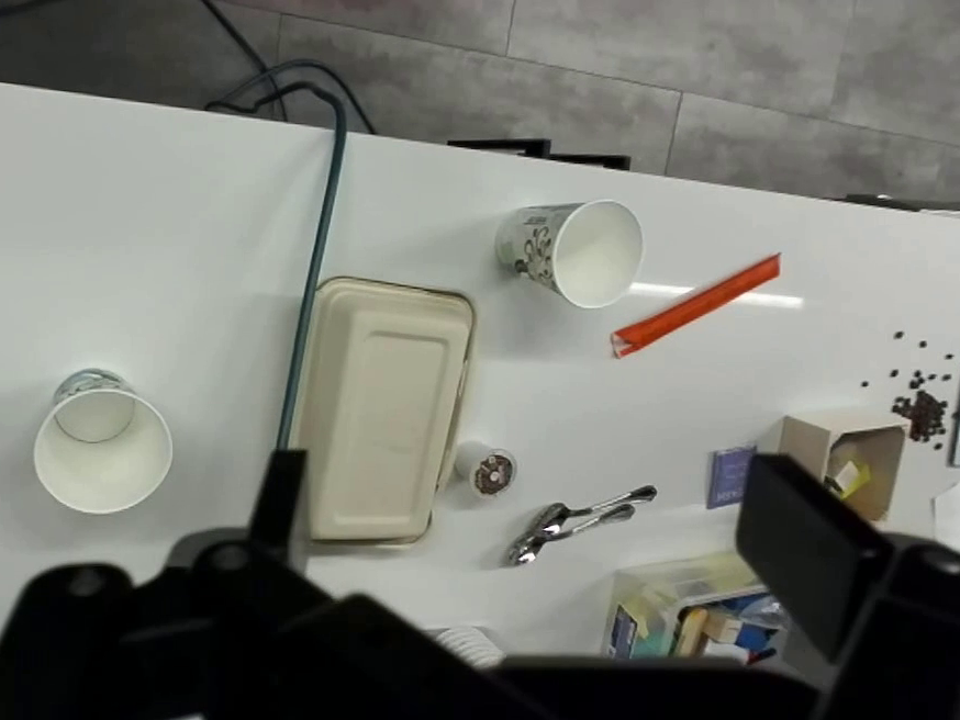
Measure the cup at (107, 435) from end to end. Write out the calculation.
Physical size ≈ 8.8 cm
Opposite edges: (53, 497), (142, 398)
Size in pixels = √((142 - 53)² + (497 - 398)²) = 133 px
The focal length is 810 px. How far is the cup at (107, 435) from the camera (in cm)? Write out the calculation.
Distance = focal length × physical size / size in pixels = 810 × 8.8 / 133 = 53.6 cm
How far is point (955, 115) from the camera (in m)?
2.086
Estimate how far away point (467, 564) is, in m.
0.820
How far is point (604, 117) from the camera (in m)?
1.708
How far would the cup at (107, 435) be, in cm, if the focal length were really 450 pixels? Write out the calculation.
Distance = focal length × physical size / size in pixels = 450 × 8.8 / 133 = 29.8 cm
